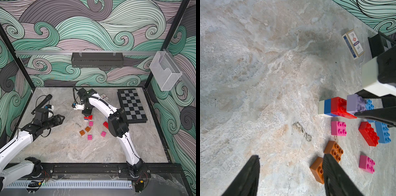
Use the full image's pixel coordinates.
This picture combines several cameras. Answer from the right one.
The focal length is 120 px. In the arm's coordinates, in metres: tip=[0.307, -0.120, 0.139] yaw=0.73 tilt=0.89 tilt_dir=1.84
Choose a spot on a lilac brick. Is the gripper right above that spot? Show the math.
Lilac brick: pixel (355, 103)
Where the gripper would land: (252, 144)
Error right in the image ≈ 0.170 m
Error up in the image ≈ 0.067 m
Image right, in the arm's axes = (cos(yaw), sin(yaw)) = (cos(0.73), sin(0.73)) = (0.745, 0.667)
Image up, in the arm's axes = (-sin(yaw), cos(yaw)) = (-0.667, 0.745)
Move = error right × image right + error up × image up = 0.170 × (0.745, 0.667) + 0.067 × (-0.667, 0.745) = (0.082, 0.163) m
Goal = tip + move = (0.307, -0.120) + (0.082, 0.163) = (0.389, 0.043) m
Length of the move = √(0.082² + 0.163²) = 0.182 m
Lined up (within 0.02 m)? 0.182 ≥ 0.02, so no
